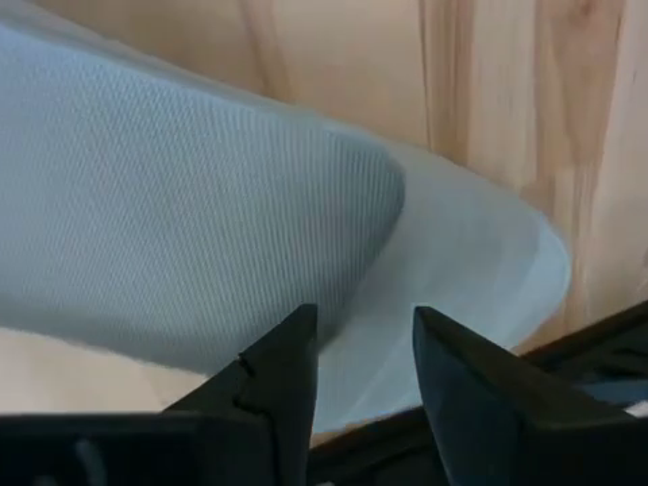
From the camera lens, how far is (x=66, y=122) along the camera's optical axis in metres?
0.102

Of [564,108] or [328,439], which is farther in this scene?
[328,439]

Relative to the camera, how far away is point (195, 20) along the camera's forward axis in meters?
0.121

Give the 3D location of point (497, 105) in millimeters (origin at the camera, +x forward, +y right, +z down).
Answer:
(162, 65, -51)

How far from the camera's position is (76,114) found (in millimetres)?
102

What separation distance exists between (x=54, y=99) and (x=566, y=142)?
0.598 feet

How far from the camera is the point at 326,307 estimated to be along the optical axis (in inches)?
5.76

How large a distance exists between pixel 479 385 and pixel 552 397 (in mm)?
11

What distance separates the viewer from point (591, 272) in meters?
0.227

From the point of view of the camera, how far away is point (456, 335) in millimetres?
85

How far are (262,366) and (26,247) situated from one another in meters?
0.080

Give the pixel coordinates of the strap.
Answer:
[162, 203]

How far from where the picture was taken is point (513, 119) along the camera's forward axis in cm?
16.7

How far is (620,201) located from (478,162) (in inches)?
3.57

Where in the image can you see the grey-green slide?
(473, 257)

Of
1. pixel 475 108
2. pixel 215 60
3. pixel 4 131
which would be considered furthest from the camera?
pixel 475 108

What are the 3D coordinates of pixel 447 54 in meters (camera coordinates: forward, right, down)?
(0.147, 0.042, -0.063)

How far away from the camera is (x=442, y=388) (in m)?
0.084

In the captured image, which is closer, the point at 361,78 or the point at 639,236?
the point at 361,78
